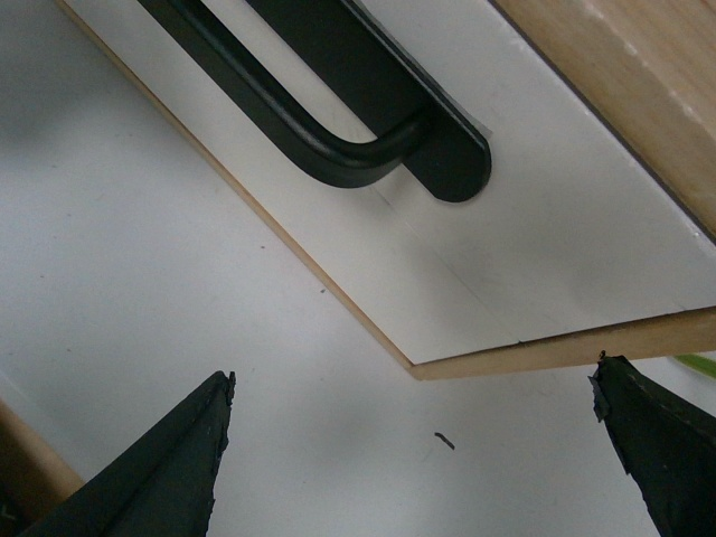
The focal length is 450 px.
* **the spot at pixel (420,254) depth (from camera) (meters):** 0.166
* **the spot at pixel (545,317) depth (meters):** 0.137
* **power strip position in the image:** no power strip in view
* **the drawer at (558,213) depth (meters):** 0.107
